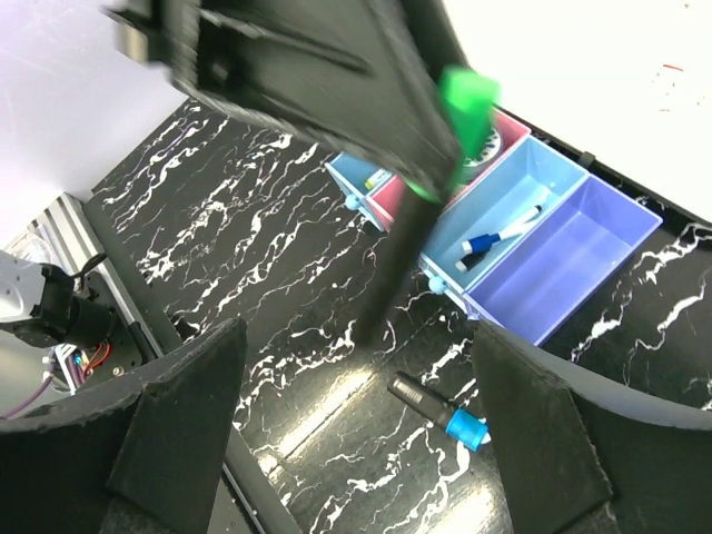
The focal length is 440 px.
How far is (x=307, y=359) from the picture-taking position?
505 mm

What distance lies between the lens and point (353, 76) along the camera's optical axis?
0.386ft

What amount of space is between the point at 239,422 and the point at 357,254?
241mm

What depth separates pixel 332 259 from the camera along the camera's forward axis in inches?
21.40

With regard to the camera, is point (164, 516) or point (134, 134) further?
point (134, 134)

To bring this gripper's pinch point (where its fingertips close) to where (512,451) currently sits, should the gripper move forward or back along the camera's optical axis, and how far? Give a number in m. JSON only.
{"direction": "back", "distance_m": 0.039}

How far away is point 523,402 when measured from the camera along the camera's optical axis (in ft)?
0.337

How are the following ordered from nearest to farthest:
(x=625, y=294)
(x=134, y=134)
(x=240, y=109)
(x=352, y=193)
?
(x=240, y=109)
(x=625, y=294)
(x=352, y=193)
(x=134, y=134)

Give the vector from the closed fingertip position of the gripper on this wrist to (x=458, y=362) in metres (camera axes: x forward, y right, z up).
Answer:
(0.301, 0.104, -0.074)

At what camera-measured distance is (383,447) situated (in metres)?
0.443

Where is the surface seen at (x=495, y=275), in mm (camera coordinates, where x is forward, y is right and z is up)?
(416, 129, -3)

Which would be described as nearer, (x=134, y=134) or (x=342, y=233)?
(x=342, y=233)

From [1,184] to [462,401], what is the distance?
0.785 metres

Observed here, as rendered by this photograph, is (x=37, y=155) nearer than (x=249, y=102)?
No

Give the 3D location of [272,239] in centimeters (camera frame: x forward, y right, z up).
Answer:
(58.5, -11.8, 4.3)

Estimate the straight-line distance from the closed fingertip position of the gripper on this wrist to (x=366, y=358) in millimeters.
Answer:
343

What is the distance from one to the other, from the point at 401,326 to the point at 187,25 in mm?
399

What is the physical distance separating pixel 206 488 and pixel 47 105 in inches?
30.61

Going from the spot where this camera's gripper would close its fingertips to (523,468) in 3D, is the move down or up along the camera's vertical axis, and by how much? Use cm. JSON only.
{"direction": "down", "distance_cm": 2.8}

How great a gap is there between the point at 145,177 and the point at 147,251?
0.482ft

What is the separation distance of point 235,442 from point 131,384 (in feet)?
1.480

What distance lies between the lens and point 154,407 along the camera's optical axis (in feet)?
0.280

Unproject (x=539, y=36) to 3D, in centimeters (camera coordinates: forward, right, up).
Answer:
(47.0, 19.5, 25.7)

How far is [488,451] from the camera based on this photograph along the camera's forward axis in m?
0.411

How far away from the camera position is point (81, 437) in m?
0.064

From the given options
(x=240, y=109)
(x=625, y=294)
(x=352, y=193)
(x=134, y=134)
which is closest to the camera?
(x=240, y=109)

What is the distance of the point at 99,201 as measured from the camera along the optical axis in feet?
2.405
